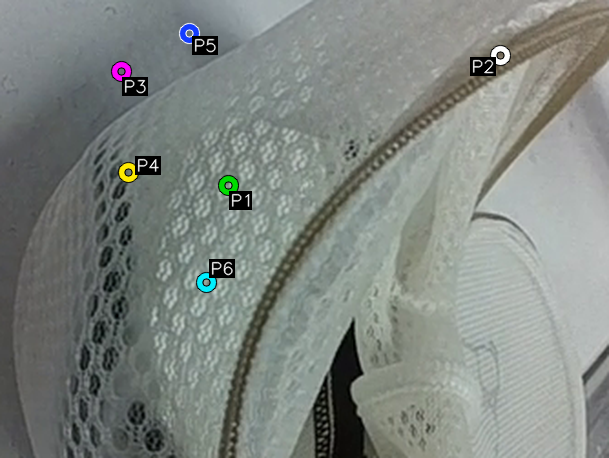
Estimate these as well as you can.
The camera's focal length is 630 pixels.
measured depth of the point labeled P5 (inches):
8.4
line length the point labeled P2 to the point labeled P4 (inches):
2.4
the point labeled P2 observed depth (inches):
3.5
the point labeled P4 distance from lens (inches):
3.9
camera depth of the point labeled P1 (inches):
3.5
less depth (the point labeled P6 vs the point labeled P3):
point labeled P6
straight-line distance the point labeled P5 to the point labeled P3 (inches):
1.2
